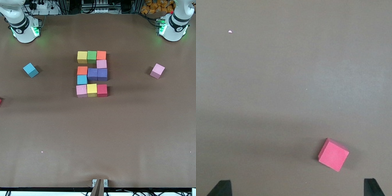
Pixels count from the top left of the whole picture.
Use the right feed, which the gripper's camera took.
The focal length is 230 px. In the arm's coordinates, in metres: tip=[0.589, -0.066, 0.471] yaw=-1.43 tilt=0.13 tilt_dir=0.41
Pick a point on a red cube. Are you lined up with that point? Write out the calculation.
Red cube: pixel (333, 155)
Spot straight below the gripper: (313, 122)
Error right in the picture: about 0.052 m
Error up in the picture: about -0.080 m
Picture right, in the arm's axes = (cos(yaw), sin(yaw)) = (cos(-1.43), sin(-1.43)) = (0.140, -0.990)
Picture up, in the arm's axes = (-sin(yaw), cos(yaw)) = (0.990, 0.140)
Move = error right * picture right + error up * picture up = 0.052 * (0.140, -0.990) + (-0.080) * (0.990, 0.140) = (-0.072, -0.063) m
Goal = tip + move = (0.589, -0.066) + (-0.072, -0.063) = (0.517, -0.129) m
Distance to move = sqrt((-0.072)^2 + (-0.063)^2) = 0.096 m
Lined up (within 0.02 m)? 0.096 >= 0.02, so no
